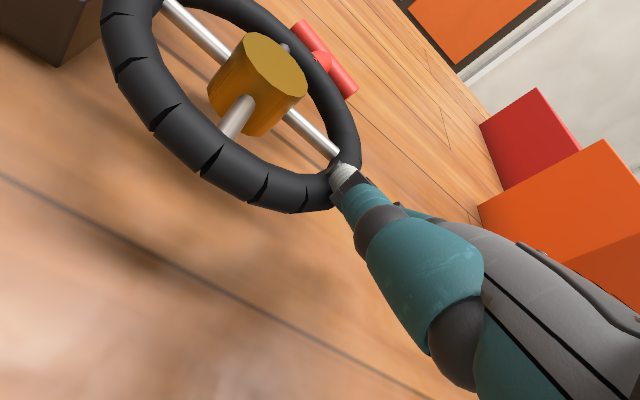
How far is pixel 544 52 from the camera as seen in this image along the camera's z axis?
2573mm

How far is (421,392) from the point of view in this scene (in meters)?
0.233

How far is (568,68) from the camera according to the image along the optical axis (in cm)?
263.1

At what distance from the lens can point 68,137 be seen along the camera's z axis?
158mm

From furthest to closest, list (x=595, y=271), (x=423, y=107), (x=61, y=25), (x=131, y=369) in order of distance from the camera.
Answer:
(x=423, y=107), (x=595, y=271), (x=61, y=25), (x=131, y=369)

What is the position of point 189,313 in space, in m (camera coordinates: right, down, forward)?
(-0.054, 0.047, 0.155)

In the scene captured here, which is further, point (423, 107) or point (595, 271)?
point (423, 107)

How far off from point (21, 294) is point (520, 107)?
2.768 ft

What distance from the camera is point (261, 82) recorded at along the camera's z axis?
0.479ft

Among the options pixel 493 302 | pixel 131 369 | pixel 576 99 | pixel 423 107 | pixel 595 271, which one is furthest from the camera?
pixel 576 99

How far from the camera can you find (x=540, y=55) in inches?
101.94

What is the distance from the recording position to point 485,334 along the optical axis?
66 mm

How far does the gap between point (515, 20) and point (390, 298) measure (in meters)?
2.780

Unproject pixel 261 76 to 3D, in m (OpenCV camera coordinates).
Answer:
(-0.022, -0.047, 0.144)

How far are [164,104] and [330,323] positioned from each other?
0.146 metres

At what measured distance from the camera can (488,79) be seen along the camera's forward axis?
2739 millimetres

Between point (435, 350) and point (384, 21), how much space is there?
28.99 inches

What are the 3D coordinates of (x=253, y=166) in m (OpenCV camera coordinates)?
(-0.022, -0.011, 0.124)

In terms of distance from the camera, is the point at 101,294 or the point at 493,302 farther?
the point at 101,294

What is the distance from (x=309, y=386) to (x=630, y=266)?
1.220 ft

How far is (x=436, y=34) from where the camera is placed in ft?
7.912

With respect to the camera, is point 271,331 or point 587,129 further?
point 587,129

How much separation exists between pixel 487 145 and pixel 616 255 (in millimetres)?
444
